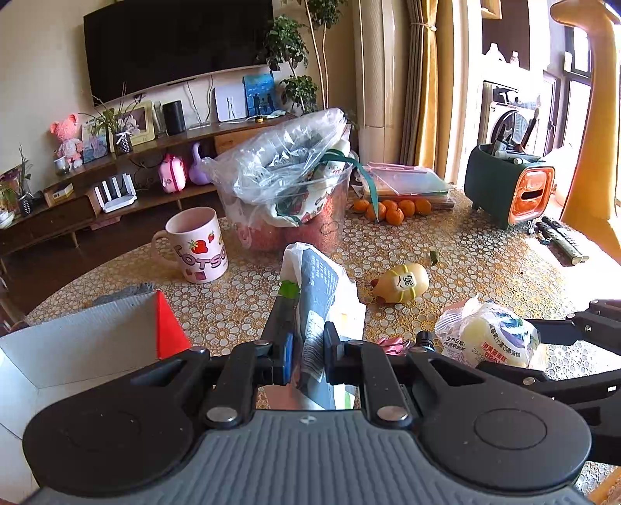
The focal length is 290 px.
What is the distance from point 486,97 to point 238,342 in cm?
189.1

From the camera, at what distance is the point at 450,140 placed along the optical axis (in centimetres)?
146.6

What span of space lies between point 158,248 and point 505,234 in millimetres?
690

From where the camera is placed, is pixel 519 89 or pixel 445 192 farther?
pixel 519 89

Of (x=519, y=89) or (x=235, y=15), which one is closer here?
(x=235, y=15)

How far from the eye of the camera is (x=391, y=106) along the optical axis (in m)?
1.49

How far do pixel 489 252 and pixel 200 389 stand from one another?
0.51 m

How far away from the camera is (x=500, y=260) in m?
0.42

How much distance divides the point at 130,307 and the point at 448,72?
177.2 cm

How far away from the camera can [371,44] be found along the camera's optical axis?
1296 mm

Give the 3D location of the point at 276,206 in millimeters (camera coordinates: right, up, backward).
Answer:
(-44, 76, -412)

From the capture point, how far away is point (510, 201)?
0.44 metres

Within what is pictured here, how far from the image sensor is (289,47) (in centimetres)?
129.9

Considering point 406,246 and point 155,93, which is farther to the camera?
point 155,93

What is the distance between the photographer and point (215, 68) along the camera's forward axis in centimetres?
140.5

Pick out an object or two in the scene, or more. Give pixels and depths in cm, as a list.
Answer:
- pink mug (194, 245): 38.5 cm

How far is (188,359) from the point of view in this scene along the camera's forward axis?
83mm

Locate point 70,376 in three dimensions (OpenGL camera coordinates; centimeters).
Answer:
(-30.8, -15.3, -26.0)
